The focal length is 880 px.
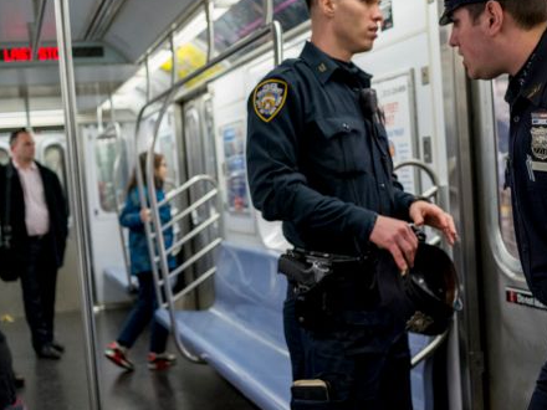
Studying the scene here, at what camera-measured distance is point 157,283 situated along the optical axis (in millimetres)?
6306

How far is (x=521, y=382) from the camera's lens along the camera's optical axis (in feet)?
10.9

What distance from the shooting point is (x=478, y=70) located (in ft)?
6.82

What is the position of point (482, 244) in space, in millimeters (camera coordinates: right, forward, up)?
(845, 3483, -158)

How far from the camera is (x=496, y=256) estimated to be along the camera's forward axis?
3389 millimetres

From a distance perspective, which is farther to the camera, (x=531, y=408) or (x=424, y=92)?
(x=424, y=92)

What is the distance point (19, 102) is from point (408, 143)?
7256 millimetres

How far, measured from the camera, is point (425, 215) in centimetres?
263

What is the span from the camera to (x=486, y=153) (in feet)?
11.2

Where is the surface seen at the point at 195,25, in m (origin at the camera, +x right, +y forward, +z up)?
(-0.55, 6.32, 1.28)

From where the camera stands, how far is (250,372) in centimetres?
471

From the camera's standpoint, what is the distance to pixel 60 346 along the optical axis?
763 centimetres

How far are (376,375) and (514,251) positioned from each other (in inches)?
41.2

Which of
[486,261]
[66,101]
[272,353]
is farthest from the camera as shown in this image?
[272,353]

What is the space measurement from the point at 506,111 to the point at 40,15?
2230 mm

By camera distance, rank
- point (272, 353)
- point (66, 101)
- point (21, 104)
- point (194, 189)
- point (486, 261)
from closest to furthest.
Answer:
point (66, 101), point (486, 261), point (272, 353), point (194, 189), point (21, 104)

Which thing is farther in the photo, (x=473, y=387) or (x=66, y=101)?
(x=473, y=387)

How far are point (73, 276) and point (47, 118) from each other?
6.15 ft

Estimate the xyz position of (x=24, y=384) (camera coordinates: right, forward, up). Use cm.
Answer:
(-177, 643, -128)

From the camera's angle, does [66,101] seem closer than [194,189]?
Yes

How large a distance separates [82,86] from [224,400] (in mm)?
5352

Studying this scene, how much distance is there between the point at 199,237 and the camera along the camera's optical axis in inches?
349

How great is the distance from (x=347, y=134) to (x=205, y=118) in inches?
212
